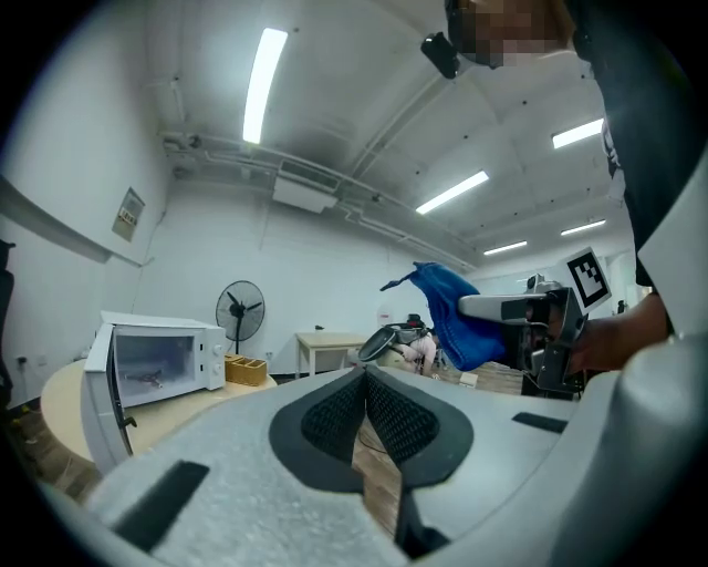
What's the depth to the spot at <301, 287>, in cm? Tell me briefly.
Along the camera's viewing axis, the spot at <301, 287> is 266.7 cm out.
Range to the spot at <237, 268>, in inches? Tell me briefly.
Measured from the camera, the spot at <237, 268> is 85.7 in away.
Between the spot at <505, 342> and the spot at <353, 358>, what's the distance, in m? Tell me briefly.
The distance of the spot at <505, 342> from the spot at <353, 358> is about 2.987 m.
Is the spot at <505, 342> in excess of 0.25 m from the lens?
nope
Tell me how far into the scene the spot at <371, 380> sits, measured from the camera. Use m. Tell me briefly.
The spot at <371, 380> appears at a camera distance of 0.098 m.
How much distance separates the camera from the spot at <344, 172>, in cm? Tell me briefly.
The distance between the lens and the spot at <344, 172> is 249.2 cm.
